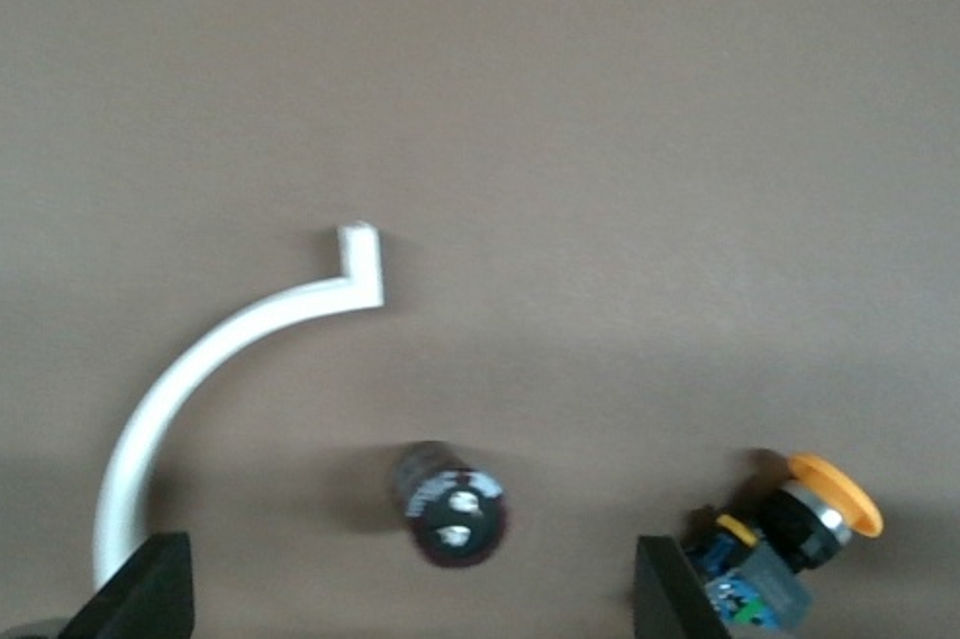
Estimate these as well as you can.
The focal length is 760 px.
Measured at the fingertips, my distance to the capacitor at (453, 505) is 51mm.
